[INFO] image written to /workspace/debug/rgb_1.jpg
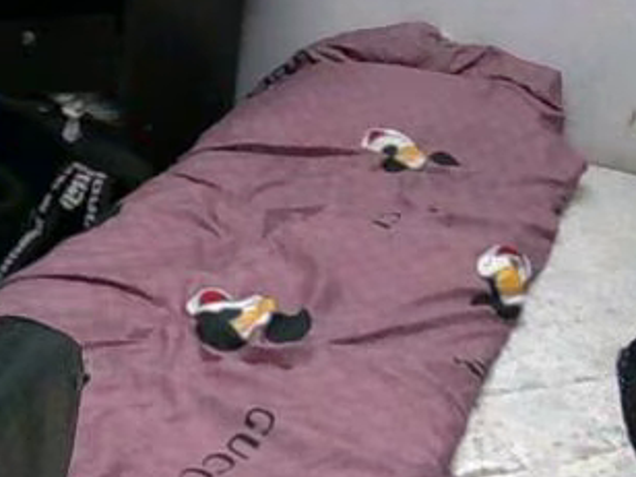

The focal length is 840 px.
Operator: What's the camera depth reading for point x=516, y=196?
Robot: about 43.6 inches
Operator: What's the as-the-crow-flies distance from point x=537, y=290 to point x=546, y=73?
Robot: about 19.1 inches
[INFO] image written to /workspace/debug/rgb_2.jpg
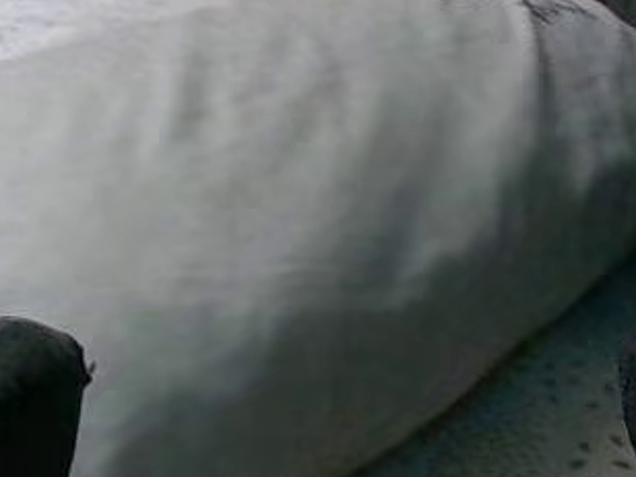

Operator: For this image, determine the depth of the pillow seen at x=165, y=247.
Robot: about 11.4 inches
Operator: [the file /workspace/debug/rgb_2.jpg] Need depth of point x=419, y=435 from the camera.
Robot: about 16.3 inches
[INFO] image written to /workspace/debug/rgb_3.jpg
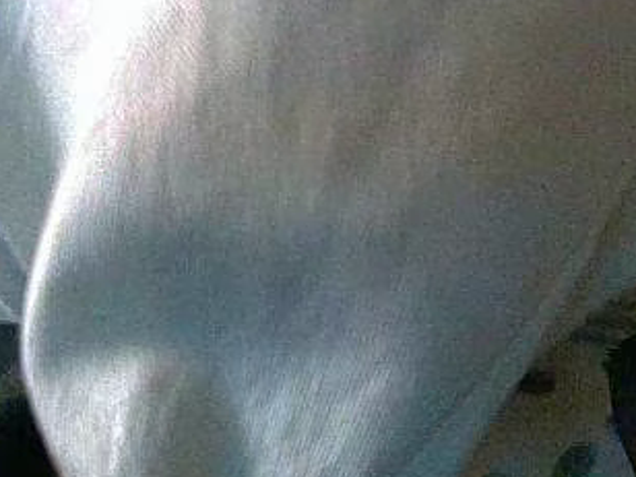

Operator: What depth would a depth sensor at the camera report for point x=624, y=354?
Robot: about 3.7 inches
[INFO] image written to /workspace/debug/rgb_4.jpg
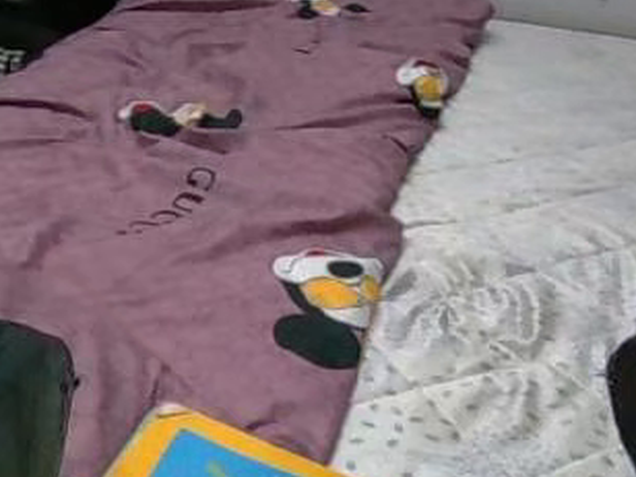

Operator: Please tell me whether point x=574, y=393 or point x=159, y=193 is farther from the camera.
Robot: point x=159, y=193
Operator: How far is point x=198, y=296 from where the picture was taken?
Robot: about 21.6 inches
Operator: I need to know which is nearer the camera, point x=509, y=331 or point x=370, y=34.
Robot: point x=509, y=331
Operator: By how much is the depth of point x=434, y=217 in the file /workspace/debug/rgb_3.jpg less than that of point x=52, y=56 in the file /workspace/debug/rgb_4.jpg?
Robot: 36.0 inches
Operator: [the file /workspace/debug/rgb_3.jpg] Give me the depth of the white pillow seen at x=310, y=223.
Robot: about 2.6 inches
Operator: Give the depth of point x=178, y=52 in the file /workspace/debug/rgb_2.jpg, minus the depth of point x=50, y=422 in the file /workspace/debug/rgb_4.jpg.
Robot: 11.6 inches
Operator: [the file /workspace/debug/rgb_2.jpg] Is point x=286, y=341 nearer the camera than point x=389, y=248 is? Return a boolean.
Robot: true
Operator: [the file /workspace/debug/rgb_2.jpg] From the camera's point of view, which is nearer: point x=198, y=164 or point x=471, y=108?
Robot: point x=198, y=164
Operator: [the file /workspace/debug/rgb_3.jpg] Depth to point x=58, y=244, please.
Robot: about 2.7 inches
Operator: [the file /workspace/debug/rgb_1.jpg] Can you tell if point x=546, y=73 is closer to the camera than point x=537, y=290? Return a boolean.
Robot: false
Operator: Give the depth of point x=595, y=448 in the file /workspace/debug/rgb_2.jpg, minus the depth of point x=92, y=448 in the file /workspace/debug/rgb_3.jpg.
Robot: 13.7 inches
